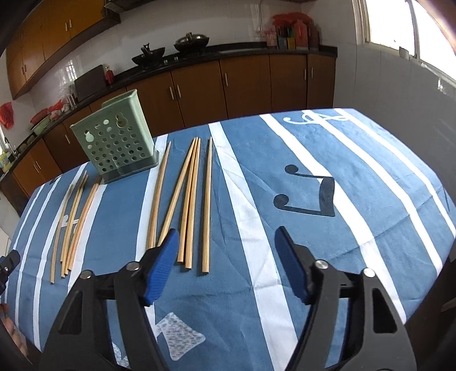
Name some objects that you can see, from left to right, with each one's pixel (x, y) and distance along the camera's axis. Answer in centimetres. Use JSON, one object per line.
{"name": "wooden cabinet", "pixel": [95, 106], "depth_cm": 106.2}
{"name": "green plastic utensil holder", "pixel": [116, 138], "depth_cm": 25.5}
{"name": "wooden chopstick", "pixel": [151, 241], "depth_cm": 19.5}
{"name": "wooden cabinet", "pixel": [157, 95], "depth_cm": 119.2}
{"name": "wooden chopstick", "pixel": [165, 227], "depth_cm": 20.9}
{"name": "wooden chopstick", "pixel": [184, 221], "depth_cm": 21.2}
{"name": "wooden chopstick", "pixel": [189, 235], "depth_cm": 19.6}
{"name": "wooden cabinet", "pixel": [199, 88], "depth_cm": 123.8}
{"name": "wooden chopstick", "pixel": [205, 265], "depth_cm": 16.8}
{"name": "wooden cabinet", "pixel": [247, 85], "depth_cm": 129.4}
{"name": "wooden cabinet", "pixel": [288, 73], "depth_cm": 126.1}
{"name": "wooden cabinet", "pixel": [321, 69], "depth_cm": 124.0}

